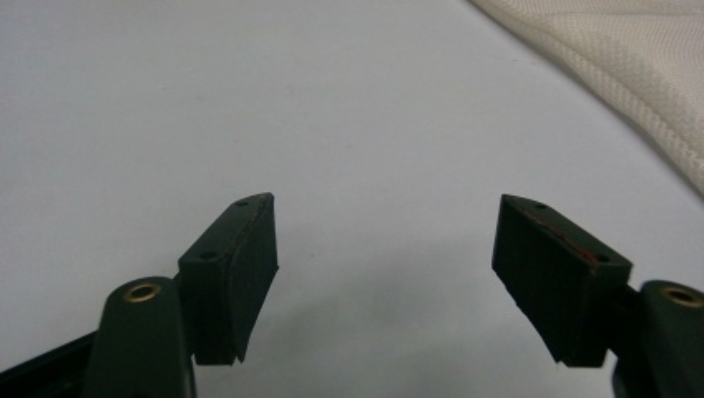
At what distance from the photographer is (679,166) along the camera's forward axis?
18.7cm

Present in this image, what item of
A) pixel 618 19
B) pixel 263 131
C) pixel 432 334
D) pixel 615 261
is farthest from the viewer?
pixel 618 19

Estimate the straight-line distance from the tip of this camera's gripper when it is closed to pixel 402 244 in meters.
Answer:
0.030

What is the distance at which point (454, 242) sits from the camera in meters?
0.143

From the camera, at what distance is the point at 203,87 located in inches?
7.51

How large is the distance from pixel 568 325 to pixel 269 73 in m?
0.188

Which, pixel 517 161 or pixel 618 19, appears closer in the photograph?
pixel 517 161

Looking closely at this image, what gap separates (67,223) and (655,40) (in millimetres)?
362

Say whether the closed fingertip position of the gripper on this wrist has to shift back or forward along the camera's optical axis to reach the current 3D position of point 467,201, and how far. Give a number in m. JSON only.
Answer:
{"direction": "forward", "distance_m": 0.045}

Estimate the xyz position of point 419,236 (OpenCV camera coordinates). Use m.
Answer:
(0.027, 0.015, 0.143)

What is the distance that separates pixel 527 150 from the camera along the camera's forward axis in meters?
0.187

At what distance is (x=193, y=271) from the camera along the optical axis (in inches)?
2.52

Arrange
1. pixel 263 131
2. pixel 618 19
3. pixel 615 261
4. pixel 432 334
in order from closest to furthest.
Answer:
pixel 615 261, pixel 432 334, pixel 263 131, pixel 618 19

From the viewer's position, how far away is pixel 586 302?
0.068 metres

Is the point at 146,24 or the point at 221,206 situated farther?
the point at 146,24

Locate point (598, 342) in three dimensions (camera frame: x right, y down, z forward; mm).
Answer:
(48, 28, 70)

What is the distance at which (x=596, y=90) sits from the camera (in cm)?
22.5

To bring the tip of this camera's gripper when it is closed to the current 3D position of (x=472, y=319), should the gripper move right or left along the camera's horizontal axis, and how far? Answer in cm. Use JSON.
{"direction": "right", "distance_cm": 3.1}

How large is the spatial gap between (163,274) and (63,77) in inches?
5.44

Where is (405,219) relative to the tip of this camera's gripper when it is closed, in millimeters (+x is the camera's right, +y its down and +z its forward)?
(13, 1, 34)

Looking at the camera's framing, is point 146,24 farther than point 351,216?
Yes

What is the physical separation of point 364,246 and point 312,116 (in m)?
0.081

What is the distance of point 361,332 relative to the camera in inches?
4.52

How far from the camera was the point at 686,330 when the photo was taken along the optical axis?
5.6 cm

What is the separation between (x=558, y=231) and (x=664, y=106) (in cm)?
19.6

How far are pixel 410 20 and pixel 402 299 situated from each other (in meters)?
0.222

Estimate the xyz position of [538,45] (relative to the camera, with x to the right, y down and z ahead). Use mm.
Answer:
(136, -112, 261)
